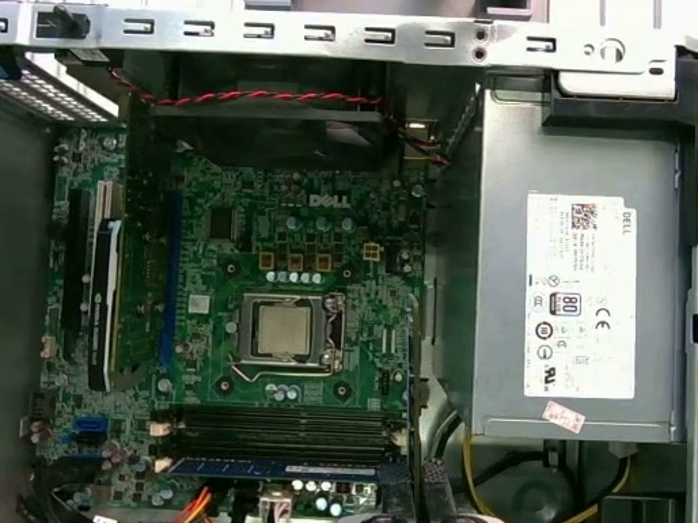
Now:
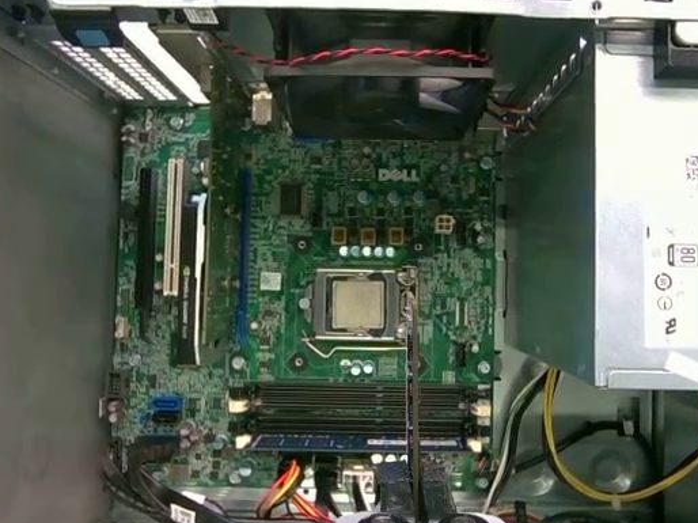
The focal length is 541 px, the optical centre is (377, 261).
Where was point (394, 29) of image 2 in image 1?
[283, 71]
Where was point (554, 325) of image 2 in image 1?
[455, 364]
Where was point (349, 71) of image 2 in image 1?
[236, 112]
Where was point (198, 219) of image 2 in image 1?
[112, 246]
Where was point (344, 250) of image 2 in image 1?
[271, 275]
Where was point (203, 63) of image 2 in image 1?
[121, 90]
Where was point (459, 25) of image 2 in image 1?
[350, 68]
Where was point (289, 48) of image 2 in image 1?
[179, 87]
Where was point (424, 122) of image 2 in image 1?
[341, 154]
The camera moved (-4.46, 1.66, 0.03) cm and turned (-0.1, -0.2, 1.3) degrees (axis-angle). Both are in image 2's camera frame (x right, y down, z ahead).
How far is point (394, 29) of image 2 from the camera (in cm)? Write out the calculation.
In image 1: (283, 71)
Lens distortion: small
With the camera's turn undone = (283, 71) rotated by (0.1, 0.2, -1.3) degrees = (281, 72)
Shift in x = 281 − 394 = -113 px
Pixels from centre = 281 − 377 = -96 px
Depth = (focal length × move right − pixels from centre × move ahead) / shift = (541 × (-4.46) − (-96) × 0.03) / (-113) = (-2412.86 − (-2.88)) / (-113) = -2409.98 / (-113) = 21.3 cm
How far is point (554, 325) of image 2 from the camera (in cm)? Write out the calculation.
In image 1: (455, 364)
Lens distortion: small
With the camera's turn undone = (455, 364) rotated by (0.1, 0.2, -1.3) degrees = (459, 361)
Shift in x = 459 − 554 = -95 px
Pixels from centre = 459 − 377 = 82 px
Depth = (focal length × move right − pixels from centre × move ahead) / shift = (541 × (-4.46) − 82 × 0.03) / (-95) = (-2412.86 − 2.46) / (-95) = -2415.32 / (-95) = 25.4 cm
